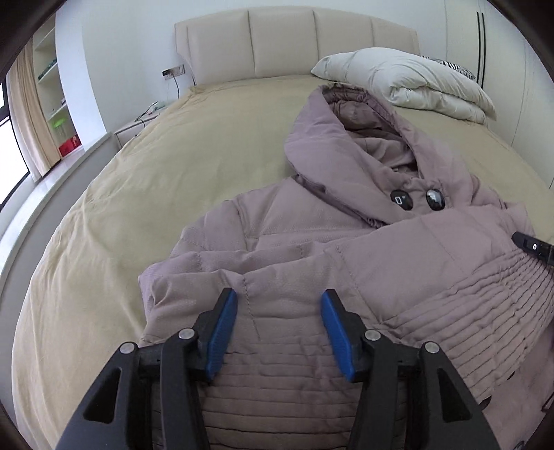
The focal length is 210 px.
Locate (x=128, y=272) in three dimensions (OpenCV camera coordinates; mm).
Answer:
(-141, 31, 166)

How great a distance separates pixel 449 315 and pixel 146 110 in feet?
5.80

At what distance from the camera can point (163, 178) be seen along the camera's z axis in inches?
11.21

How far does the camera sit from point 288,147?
0.23m

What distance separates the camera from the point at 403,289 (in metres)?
0.10

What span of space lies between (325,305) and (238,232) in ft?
0.29

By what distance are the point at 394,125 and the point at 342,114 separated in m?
0.10

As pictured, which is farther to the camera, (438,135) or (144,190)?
(438,135)

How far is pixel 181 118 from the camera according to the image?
1.873 feet

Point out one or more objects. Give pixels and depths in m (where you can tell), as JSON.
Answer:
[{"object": "mauve hooded puffer jacket", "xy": [346, 249], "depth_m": 0.126}, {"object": "bedside table", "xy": [139, 125], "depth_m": 1.033}, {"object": "cream padded headboard", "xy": [294, 45]}, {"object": "tan sheet", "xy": [180, 166], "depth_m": 0.306}, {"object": "folded white duvet", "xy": [409, 83], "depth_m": 0.484}]

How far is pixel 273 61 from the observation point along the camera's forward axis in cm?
100.3

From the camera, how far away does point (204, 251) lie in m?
0.14

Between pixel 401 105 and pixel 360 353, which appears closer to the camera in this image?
pixel 360 353

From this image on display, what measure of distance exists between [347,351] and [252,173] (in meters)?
0.25

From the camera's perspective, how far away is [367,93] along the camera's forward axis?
27.1cm

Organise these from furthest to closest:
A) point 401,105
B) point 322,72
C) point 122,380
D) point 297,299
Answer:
point 322,72, point 401,105, point 297,299, point 122,380

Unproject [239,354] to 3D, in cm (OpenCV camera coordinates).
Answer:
(-1.8, 5.4, 9.0)

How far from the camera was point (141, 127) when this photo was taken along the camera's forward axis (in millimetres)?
1048
